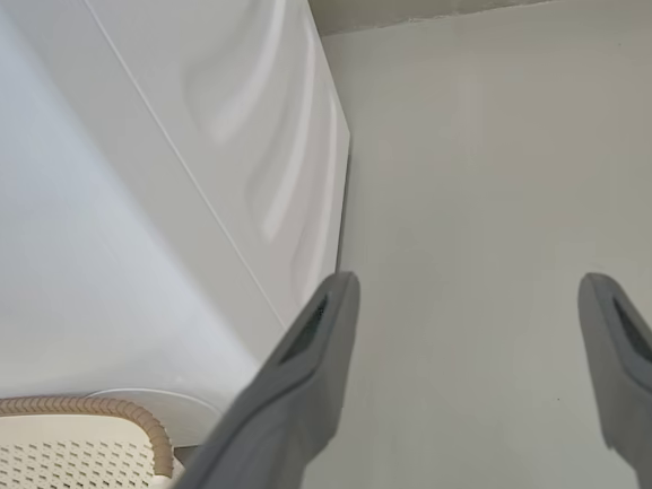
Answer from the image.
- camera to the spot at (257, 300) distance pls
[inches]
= 17.5
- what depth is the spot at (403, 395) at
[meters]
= 0.537
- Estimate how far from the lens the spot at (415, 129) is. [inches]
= 33.0
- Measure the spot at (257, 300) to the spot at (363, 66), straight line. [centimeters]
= 69.6
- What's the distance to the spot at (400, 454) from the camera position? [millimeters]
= 499
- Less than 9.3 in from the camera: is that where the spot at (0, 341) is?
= nope
